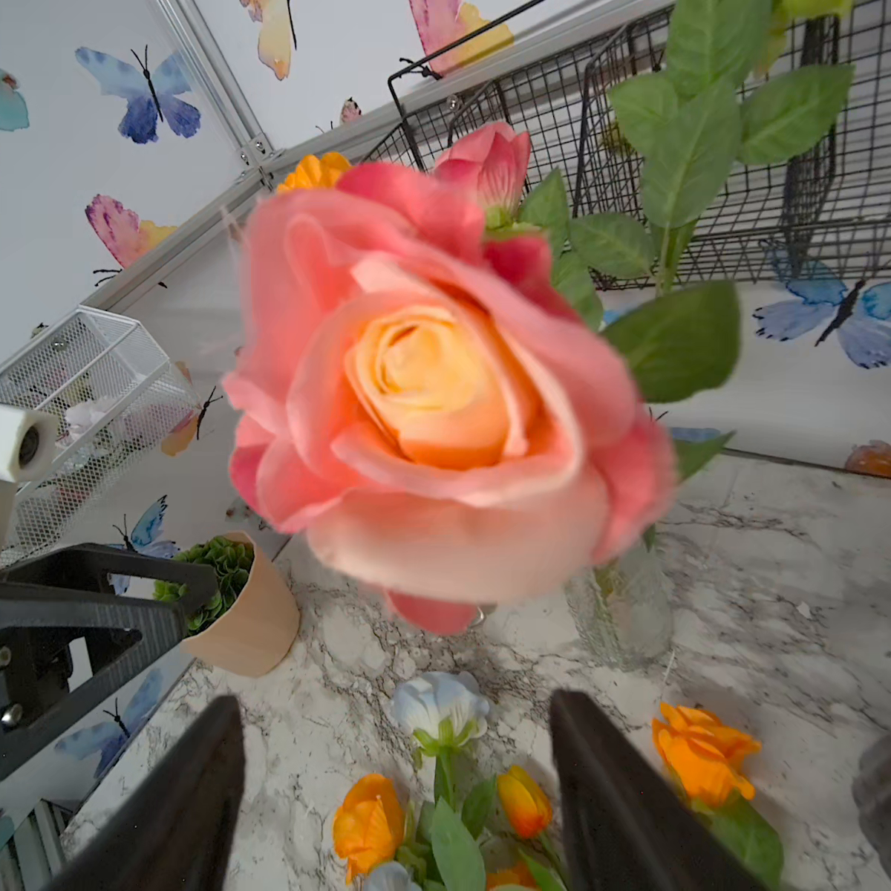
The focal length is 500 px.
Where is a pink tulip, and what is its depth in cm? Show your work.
Position in the image: (482, 165)
Endpoints: (464, 138), (522, 194)
Span in the image = √((522 - 464)² + (194 - 138)²) = 81 px
Physical span ≈ 5.0 cm
Depth = focal length · physical span / span in the image = 500 · 5.0 / 81 = 30.9 cm
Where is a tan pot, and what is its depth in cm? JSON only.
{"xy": [245, 641], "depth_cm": 53.9}
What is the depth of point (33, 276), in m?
0.562
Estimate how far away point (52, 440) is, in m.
0.230
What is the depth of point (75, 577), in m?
0.240
